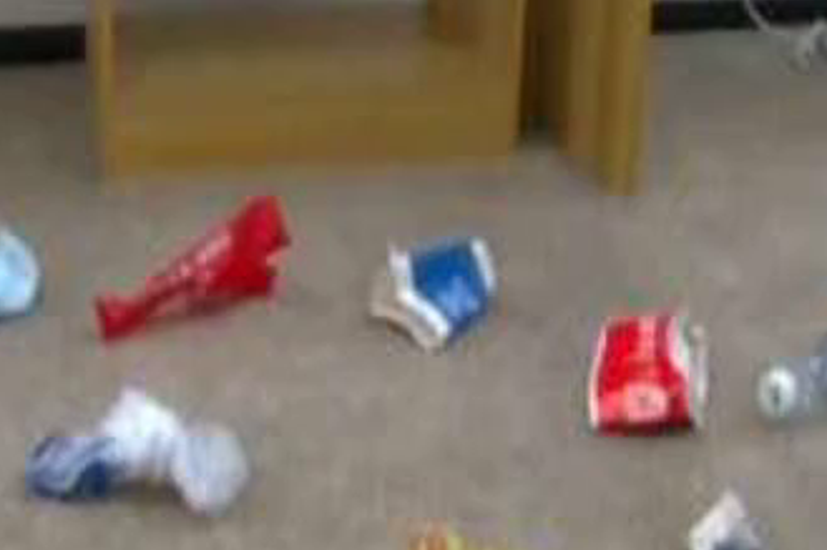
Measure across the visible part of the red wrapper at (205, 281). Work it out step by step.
Actual size ≈ 20.7 cm
Edge pixels: (114, 340), (287, 229)
Size in pixels = √((287 - 114)² + (340 - 229)²) = 206 px
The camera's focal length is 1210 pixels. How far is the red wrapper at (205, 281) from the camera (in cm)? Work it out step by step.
Depth = focal length × actual size / size in pixels = 1210 × 20.7 / 206 = 121.6 cm
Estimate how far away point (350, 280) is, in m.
1.362
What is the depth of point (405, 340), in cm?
124.2
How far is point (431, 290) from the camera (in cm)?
125.0
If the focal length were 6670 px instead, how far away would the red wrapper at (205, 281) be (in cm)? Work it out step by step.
Depth = focal length × actual size / size in pixels = 6670 × 20.7 / 206 = 670.2 cm
